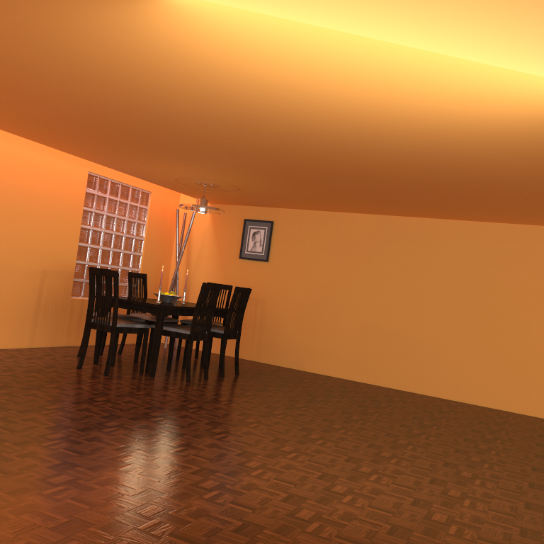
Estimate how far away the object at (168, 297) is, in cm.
559.8
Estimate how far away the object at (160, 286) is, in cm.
533.1
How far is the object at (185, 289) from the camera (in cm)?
584.7
